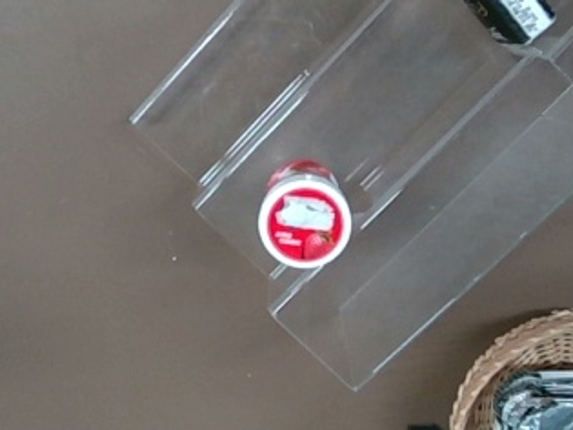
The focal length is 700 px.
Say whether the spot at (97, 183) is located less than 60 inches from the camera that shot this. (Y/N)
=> Y
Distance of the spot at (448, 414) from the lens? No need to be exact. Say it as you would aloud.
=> Twenty-five inches
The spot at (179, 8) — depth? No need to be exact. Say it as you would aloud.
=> Twenty-two inches
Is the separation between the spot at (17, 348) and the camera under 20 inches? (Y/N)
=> N
